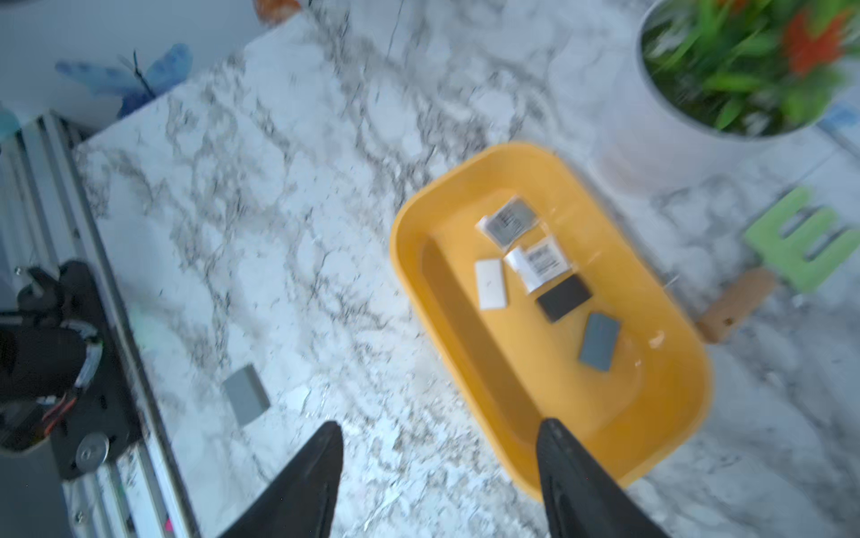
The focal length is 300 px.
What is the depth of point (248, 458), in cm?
27.8
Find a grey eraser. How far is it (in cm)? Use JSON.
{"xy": [243, 387], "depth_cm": 28.4}
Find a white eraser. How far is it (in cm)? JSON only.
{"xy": [488, 267], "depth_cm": 29.3}
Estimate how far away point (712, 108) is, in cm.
20.1
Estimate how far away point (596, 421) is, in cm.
26.2
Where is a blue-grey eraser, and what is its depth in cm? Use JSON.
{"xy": [601, 327], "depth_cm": 27.0}
